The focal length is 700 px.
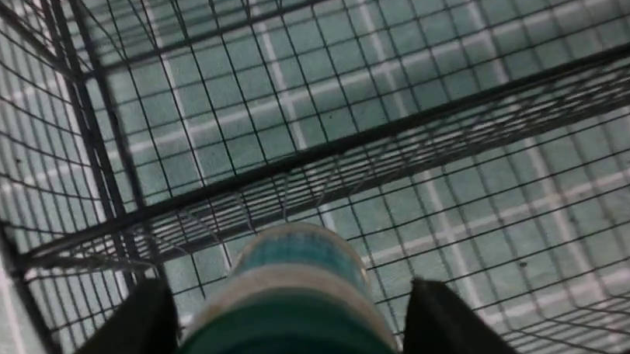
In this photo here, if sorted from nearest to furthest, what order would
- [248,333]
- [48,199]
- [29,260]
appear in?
[248,333], [29,260], [48,199]

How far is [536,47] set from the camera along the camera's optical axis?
0.33m

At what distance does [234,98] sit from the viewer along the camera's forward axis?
314 mm

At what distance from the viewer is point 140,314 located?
100mm

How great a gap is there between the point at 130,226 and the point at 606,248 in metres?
0.23

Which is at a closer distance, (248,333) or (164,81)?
(248,333)

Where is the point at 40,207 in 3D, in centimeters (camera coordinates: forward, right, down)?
(30.1, -11.9, 1.3)

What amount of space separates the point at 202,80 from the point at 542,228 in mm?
164

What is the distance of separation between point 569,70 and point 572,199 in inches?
6.50

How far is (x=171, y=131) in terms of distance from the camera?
1.017 feet

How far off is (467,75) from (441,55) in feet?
0.05

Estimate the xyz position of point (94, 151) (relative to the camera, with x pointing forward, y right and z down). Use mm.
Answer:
(304, -97, -11)

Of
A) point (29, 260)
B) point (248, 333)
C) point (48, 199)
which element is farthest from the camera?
point (48, 199)

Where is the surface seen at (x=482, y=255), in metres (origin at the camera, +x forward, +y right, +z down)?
(0.309, 0.072, 0.034)

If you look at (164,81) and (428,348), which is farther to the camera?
(164,81)

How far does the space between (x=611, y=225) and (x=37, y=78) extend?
10.33 inches

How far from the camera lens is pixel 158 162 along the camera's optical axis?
1.008ft

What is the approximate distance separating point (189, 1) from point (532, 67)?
0.16m

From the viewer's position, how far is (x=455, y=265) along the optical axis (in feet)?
1.01

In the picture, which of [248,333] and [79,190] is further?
[79,190]

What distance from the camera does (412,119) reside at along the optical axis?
15.9 centimetres

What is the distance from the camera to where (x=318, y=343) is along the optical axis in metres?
0.09

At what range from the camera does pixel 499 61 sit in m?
0.32
